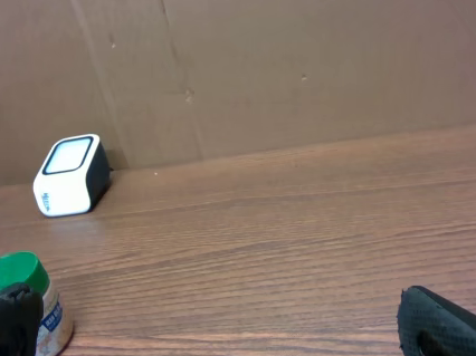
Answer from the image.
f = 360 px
Do we move right or left to line up with the jar @ column 18, row 267?
[1] left
[2] right
[1] left
Along the approach direction, how far is the jar @ column 18, row 267 past the fingertips?
[1] 35.0cm
[2] 17.5cm
[3] 69.7cm
[4] 139.1cm
[2] 17.5cm
